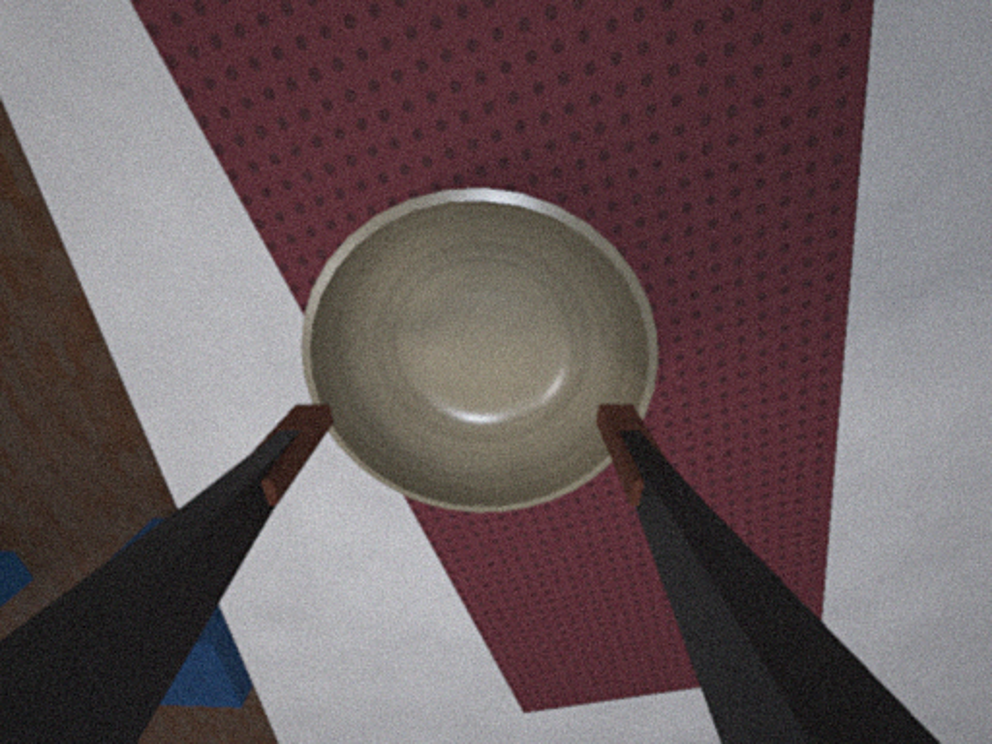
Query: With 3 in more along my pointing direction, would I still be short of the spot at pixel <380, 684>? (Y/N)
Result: N
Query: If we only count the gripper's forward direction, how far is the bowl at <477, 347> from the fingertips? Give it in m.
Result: 0.051 m
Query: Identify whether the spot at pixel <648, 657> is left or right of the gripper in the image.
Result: Right
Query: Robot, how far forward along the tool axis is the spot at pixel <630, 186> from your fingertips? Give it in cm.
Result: 5.4 cm
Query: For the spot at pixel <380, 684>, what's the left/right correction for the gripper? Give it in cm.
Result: Left by 7.7 cm
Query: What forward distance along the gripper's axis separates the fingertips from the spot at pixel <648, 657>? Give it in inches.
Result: 2.1 in
